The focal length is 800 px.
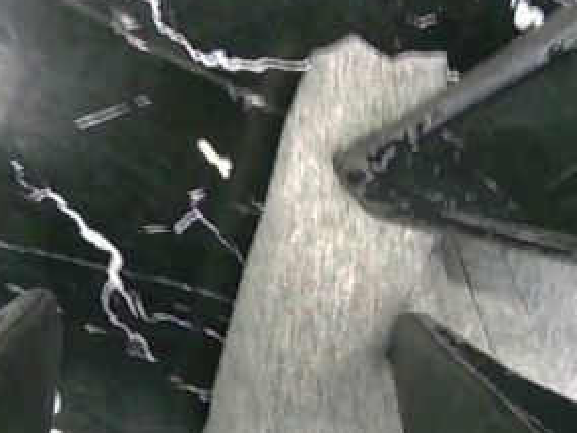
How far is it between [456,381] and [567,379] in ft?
0.271

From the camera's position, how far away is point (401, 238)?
15.9 cm

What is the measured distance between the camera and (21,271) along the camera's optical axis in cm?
15.5

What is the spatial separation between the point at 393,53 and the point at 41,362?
9.3cm

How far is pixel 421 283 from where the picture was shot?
16.8 cm

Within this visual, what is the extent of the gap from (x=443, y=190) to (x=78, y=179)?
0.070 m

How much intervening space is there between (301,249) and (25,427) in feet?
0.207

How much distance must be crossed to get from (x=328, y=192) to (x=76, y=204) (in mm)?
50

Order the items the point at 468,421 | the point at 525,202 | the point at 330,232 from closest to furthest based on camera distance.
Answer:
the point at 468,421 → the point at 525,202 → the point at 330,232

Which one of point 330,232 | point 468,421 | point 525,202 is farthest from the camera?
point 330,232

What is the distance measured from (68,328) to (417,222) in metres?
0.074

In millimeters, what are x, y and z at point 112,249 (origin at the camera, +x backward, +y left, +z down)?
(-160, 36, 7)

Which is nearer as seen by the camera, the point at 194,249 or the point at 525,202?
the point at 525,202

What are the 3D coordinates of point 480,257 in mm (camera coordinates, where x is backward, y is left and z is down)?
(-172, -40, 9)

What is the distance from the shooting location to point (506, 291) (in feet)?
0.573

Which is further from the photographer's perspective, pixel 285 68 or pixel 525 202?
pixel 285 68

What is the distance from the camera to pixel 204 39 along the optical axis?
15.6 centimetres

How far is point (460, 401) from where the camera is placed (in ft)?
0.346

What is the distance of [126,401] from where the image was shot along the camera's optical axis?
0.551ft

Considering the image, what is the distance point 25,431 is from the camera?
122mm

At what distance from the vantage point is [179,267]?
165mm

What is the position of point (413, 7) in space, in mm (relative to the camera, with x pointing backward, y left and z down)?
(-167, -25, -43)
